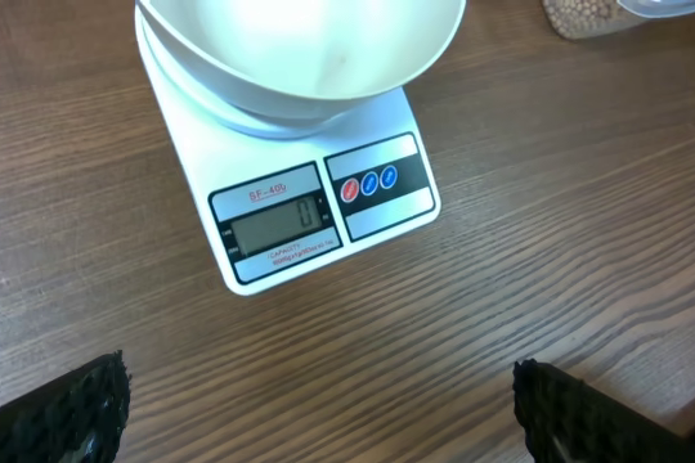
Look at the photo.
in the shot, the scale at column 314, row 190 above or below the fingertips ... above
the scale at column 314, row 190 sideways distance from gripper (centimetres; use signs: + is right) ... -1.0
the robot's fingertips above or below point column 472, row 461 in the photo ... above
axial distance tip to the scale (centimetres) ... 16.8
